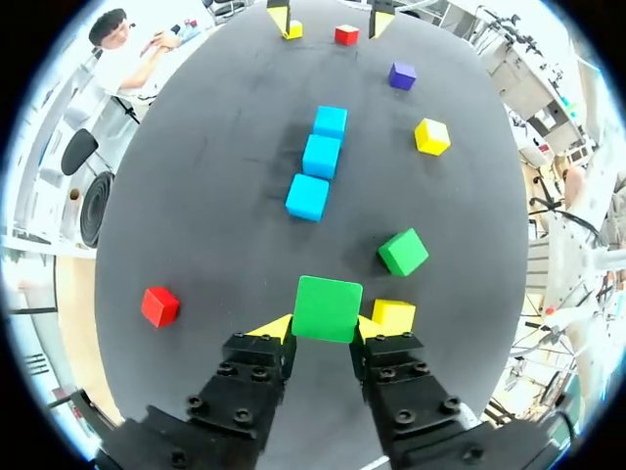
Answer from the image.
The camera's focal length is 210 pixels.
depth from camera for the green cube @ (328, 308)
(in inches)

3.9 in

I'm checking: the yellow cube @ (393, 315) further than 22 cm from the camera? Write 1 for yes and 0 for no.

0

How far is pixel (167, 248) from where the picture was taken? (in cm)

18.5 cm

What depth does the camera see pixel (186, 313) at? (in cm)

17.8 cm

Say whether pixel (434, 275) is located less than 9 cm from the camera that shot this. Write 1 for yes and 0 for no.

0

